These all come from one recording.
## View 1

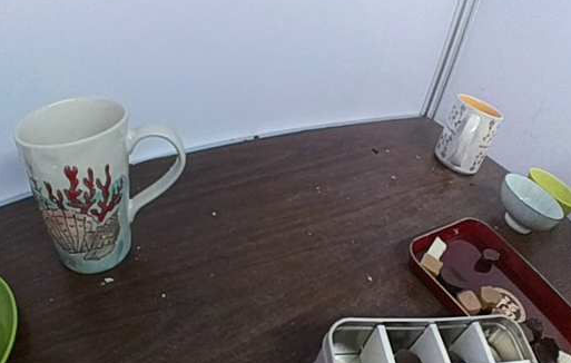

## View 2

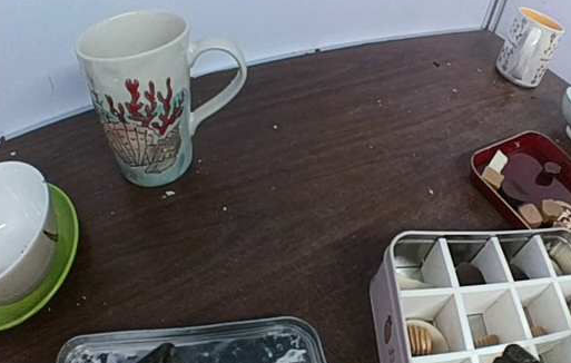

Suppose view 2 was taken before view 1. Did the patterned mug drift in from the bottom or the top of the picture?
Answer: the top
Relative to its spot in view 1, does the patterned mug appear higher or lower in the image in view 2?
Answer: higher
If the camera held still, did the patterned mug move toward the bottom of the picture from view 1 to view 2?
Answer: no
